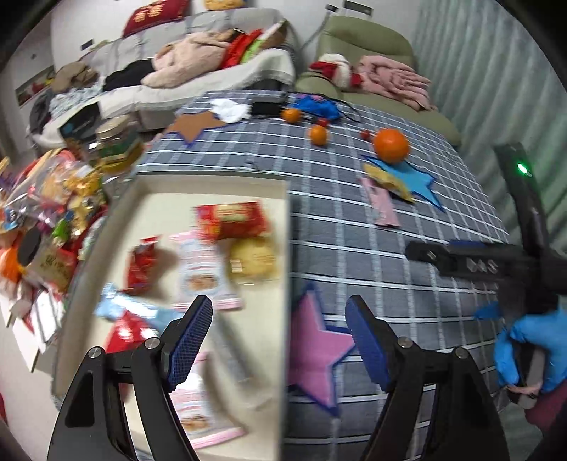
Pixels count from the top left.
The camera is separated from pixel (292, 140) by 35.0 centimetres.
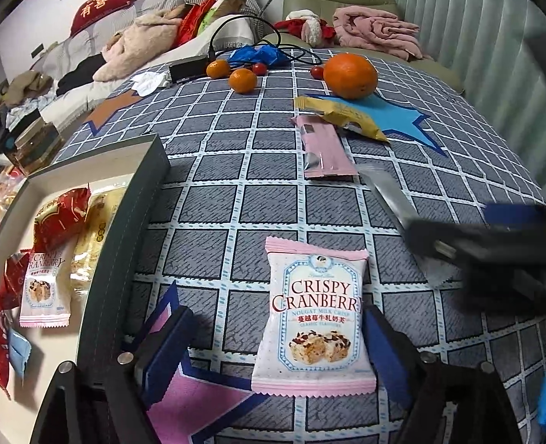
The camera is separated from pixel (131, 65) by 84.5 centimetres.
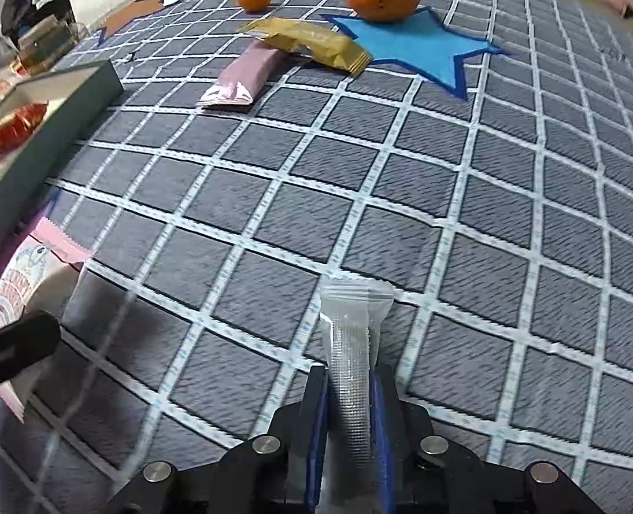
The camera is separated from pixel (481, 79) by 20.7 centimetres.
